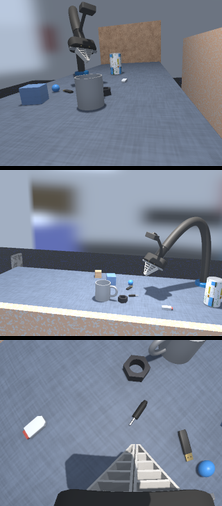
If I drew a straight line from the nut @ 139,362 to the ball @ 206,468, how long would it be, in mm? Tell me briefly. The vector from the nut @ 139,362 to the ball @ 206,468 has a length of 203 mm.
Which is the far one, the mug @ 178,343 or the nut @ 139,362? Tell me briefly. Comparing the nut @ 139,362 and the mug @ 178,343, the more distant object is the nut.
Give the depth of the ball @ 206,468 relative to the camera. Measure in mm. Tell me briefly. Looking through the camera, the ball @ 206,468 is about 239 mm away.
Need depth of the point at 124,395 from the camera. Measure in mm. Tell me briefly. Along the camera's viewing axis, the point at 124,395 is 285 mm out.
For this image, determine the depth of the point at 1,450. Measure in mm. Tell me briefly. The depth of the point at 1,450 is 277 mm.
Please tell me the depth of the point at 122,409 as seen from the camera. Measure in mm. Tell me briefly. From the viewpoint of this photo, the point at 122,409 is 282 mm away.
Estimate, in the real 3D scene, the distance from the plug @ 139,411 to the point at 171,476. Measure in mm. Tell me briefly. The point at 171,476 lies at a distance from the plug @ 139,411 of about 116 mm.
